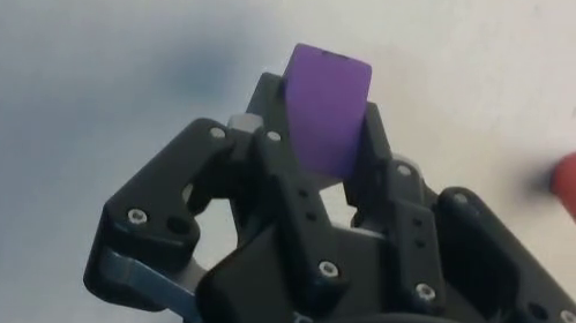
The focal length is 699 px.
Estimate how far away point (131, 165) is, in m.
0.353
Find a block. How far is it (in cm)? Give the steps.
Position in the image: (327, 108)
Edges: (286, 105), (363, 120)
Apparent size = sqrt((363 - 286)^2 + (120 - 105)^2) = 78 px
Actual size: about 2.4 cm
Distance from the camera = focal length * actual size / apparent size = 699 * 2.4 / 78 = 21.5 cm
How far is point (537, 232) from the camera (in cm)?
38.1
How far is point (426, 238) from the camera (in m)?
0.155
